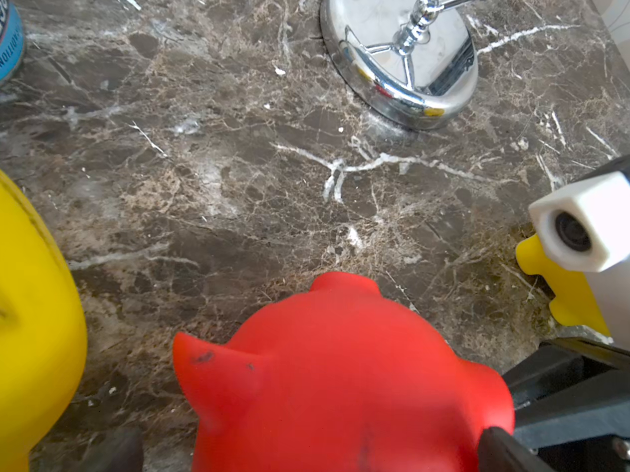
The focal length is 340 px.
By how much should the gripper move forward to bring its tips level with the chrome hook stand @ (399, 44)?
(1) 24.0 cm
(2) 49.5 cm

1

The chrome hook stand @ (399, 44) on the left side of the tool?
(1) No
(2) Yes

1

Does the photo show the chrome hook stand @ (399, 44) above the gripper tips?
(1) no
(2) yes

2

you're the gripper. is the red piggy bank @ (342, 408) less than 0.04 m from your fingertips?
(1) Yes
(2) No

1

